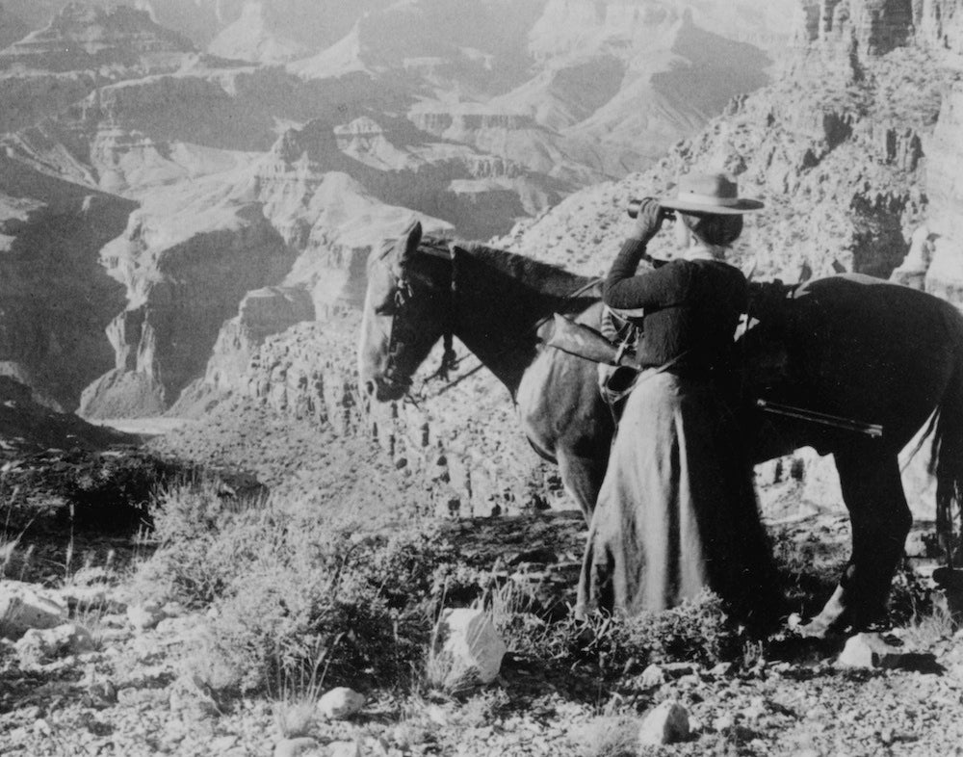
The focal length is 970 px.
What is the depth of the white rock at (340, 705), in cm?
444.1
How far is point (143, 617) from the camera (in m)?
5.652
